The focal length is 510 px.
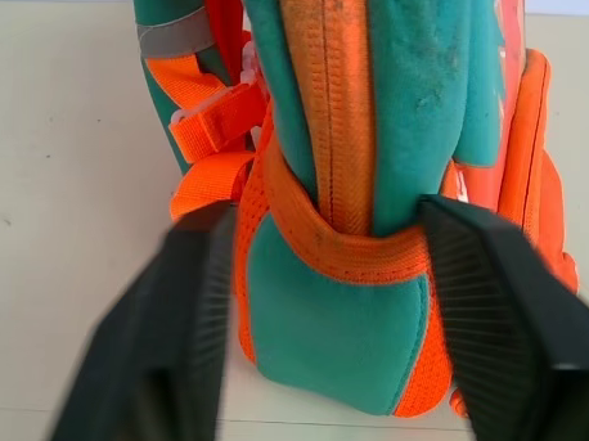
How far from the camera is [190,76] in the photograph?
0.191m

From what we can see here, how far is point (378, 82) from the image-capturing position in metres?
0.083

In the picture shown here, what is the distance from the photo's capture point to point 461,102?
91mm

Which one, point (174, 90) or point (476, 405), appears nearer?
point (476, 405)

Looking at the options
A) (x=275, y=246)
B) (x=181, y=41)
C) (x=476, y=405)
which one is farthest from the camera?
(x=181, y=41)

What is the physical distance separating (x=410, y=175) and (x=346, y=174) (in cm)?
1.2

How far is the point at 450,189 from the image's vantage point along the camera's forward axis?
0.103 meters

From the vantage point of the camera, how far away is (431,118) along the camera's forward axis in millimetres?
89

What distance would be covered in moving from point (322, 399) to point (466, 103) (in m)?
0.133

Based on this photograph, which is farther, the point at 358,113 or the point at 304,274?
the point at 304,274

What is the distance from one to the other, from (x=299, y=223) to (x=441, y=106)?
0.037 meters

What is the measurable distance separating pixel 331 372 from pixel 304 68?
0.318 ft

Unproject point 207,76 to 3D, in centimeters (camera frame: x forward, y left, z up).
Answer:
(19.3, 3.3, 5.6)

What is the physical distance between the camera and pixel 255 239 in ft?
0.410

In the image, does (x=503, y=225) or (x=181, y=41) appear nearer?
(x=503, y=225)

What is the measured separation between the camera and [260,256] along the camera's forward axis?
0.411 ft

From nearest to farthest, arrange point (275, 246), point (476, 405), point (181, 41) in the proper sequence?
point (476, 405)
point (275, 246)
point (181, 41)

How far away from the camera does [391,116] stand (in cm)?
8.7

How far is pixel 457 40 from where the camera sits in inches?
3.25

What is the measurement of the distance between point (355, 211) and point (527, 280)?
0.038 metres

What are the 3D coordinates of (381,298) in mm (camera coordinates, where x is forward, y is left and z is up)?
(117, -20, -18)

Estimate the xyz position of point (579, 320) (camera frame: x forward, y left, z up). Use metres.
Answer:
(0.065, -0.036, -0.013)

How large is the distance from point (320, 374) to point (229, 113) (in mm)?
99
